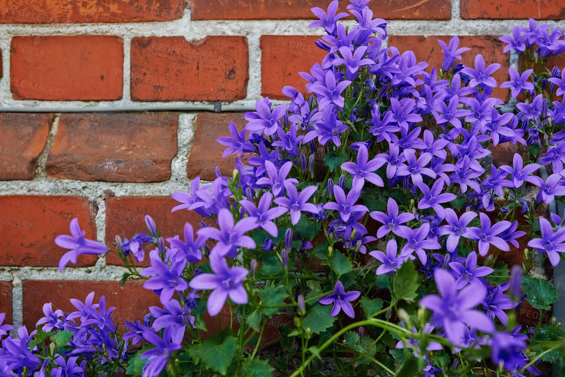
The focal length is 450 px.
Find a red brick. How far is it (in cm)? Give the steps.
Position in the image: (79, 290)
Edge pixels: (23, 296), (158, 301)
Size in the image = √((158 - 23)² + (301 - 296)²) = 135 px
Real size ≈ 20.3 cm
Depth = focal length × real size / size in the image = 450 × 20.3 / 135 = 67.7 cm
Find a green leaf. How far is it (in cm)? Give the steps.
Position in the image: (539, 292)
Edge pixels: (523, 277), (551, 303)
Size in the image = √((551 - 523)² + (303 - 277)²) = 38 px
Real size ≈ 4.7 cm
Depth = focal length × real size / size in the image = 450 × 4.7 / 38 = 55.7 cm
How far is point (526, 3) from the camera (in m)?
0.69
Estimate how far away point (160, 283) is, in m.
0.43
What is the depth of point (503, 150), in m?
0.68
